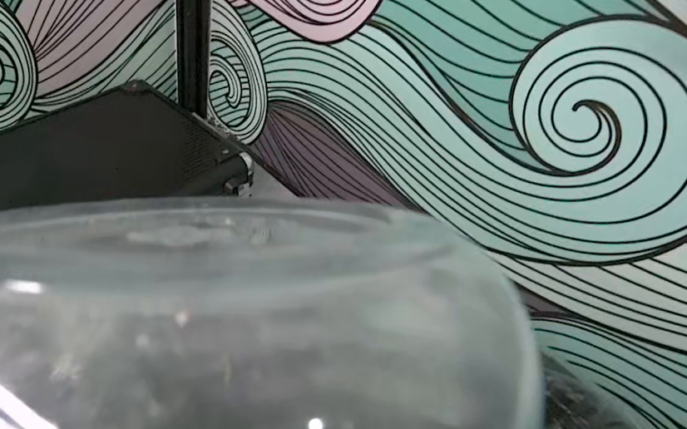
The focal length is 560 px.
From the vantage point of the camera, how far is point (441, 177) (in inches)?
20.73

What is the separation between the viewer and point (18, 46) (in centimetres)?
53.6

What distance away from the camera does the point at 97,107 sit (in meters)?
0.575

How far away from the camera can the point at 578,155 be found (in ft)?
1.475

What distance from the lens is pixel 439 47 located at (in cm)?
49.6

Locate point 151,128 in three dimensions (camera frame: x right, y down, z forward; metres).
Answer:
(-0.202, -0.087, 0.573)

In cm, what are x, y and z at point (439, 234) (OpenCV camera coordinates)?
(7.3, 1.8, 51.3)

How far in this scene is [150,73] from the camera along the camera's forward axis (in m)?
0.677

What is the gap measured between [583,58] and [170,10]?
0.438 m

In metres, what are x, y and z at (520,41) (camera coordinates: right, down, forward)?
(0.114, -0.111, 0.454)

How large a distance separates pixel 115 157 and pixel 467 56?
31.6 centimetres

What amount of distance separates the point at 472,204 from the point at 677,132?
0.143 m

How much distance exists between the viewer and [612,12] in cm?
41.3

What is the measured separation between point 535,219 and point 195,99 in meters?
0.430

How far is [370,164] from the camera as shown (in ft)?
1.888

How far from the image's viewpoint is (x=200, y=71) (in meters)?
0.700
